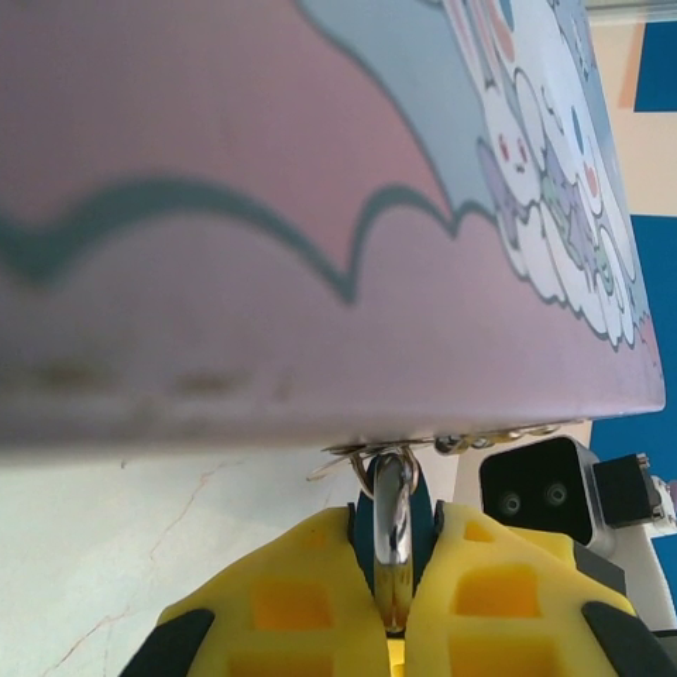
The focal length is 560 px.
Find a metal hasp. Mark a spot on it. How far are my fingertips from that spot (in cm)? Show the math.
Where the fingertips would meet: at (399, 541), depth ~ 9.3 cm
Metal hasp: at (398, 468), depth ~ 7.8 cm
Ahead = object depth - fingertip depth = 7.8 - 9.3 = -1.5 cm
Right of the fingertips ~ 0.0 cm
Down from the fingertips ~ -1.6 cm
Distance = sqrt(ahead**2 + right**2 + down**2) = sqrt((-1.5)**2 + 0.0**2 + (-1.6)**2) = 2.2 cm
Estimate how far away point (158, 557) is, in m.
0.171
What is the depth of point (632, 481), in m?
0.195
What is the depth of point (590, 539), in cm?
18.6
